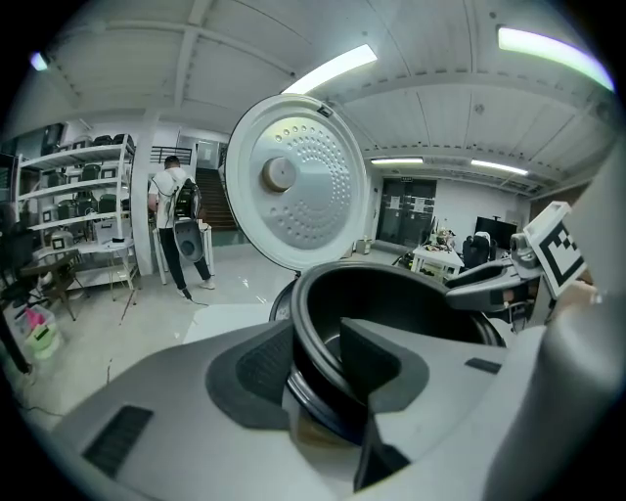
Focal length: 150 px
By my estimate, the surface at x=201, y=322 is 0.32 m from the camera.
The surface at x=370, y=115 is at a depth of 1.95 m.
The depth at the surface at x=374, y=168 is 4.12 m.
By my estimate, the surface at x=290, y=200 is 0.19 m from the camera.
The range from the camera to the surface at x=369, y=147 is 3.16 m.
The distance between the lens and the surface at x=226, y=266 is 2.36 m.
As the crow flies, the surface at x=369, y=147 to the surface at x=275, y=177 is 4.12 m.
From the lens, the surface at x=275, y=177 is about 0.16 m away.
